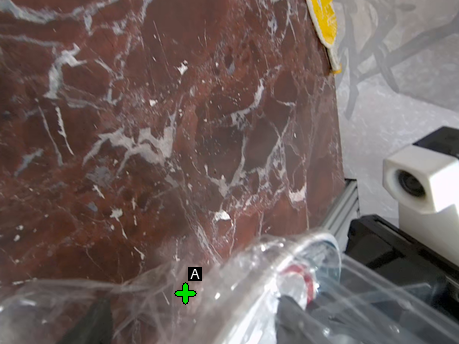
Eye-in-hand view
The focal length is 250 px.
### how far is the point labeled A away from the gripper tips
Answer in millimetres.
It's 181 mm.

